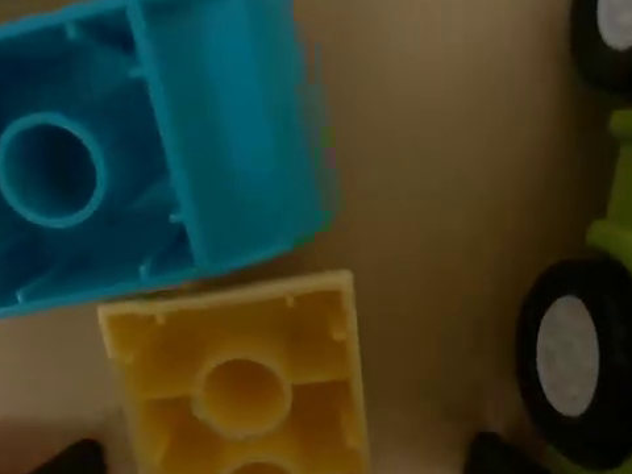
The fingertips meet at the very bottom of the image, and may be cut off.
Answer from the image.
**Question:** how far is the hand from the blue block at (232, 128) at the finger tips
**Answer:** ~2.5 in

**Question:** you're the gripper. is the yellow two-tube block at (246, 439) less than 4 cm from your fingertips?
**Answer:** yes

